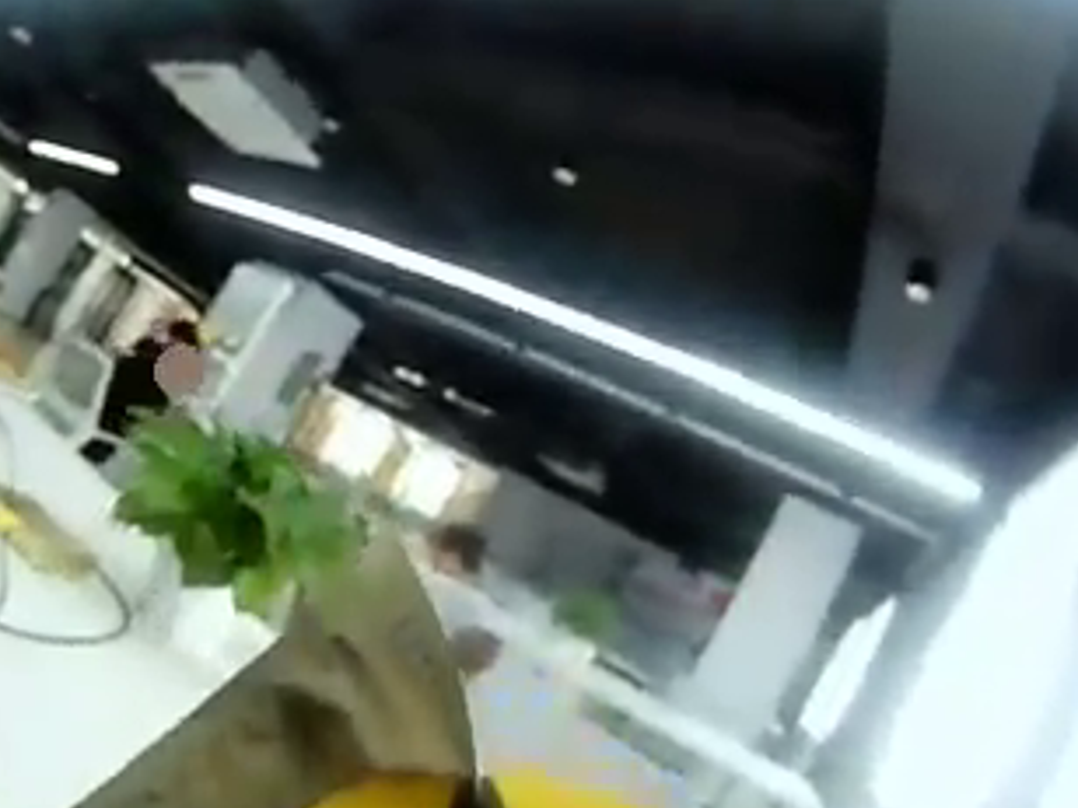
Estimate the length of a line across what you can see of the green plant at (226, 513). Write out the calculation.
Real size ≈ 20.3 cm
Edges: (182, 569), (279, 449)
Size in the image = √((279 - 182)² + (569 - 449)²) = 154 px
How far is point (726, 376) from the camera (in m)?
4.14
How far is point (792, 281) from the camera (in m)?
3.20
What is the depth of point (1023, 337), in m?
2.56
